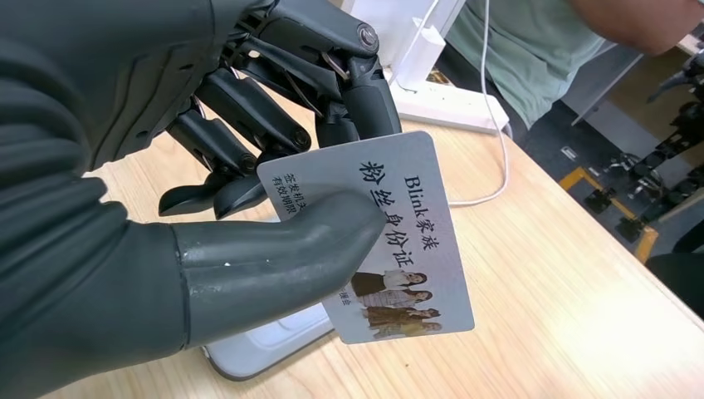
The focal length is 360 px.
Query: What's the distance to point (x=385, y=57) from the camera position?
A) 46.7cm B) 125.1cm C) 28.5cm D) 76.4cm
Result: A)
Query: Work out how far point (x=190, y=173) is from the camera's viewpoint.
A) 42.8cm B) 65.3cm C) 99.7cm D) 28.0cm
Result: D)
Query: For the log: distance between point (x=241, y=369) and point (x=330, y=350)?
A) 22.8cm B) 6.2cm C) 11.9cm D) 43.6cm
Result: B)
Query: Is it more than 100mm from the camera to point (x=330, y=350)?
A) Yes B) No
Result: A)
